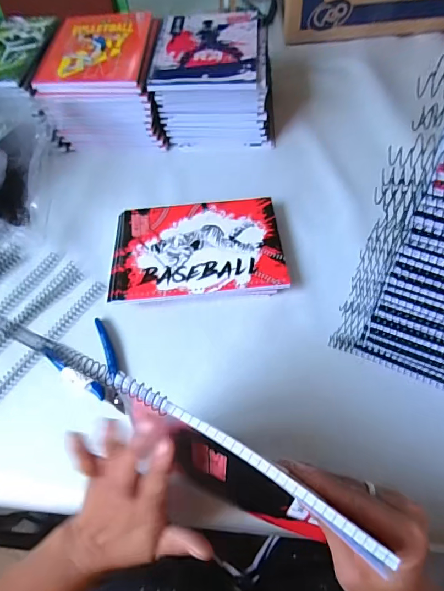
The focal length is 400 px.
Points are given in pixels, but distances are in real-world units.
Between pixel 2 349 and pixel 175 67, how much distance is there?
441 mm

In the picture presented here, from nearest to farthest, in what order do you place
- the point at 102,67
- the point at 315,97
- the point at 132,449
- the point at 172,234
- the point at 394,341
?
the point at 132,449
the point at 394,341
the point at 172,234
the point at 102,67
the point at 315,97

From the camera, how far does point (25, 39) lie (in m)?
0.626

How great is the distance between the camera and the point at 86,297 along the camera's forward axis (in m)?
0.499

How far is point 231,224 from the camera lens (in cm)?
52.5

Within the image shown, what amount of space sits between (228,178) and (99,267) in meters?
0.237

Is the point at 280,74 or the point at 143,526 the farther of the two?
the point at 280,74

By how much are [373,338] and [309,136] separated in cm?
37.5

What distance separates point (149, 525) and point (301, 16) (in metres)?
0.853

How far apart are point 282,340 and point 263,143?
0.341m

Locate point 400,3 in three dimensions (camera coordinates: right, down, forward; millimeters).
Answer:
(321, -527, 745)

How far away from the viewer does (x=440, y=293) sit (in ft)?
1.131

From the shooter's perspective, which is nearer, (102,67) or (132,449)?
(132,449)

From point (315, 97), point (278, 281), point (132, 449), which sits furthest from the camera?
point (315, 97)

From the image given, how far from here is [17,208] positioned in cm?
57.7

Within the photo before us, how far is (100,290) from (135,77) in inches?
12.20

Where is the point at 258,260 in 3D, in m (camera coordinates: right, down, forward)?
(0.044, -0.042, 0.489)

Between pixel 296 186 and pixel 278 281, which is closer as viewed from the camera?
pixel 278 281

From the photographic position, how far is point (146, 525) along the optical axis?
0.291 m

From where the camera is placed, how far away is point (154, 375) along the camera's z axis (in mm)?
432

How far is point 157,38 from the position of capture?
620 mm

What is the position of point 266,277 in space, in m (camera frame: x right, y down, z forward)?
(0.051, -0.020, 0.471)

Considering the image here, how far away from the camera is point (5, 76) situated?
1.893ft
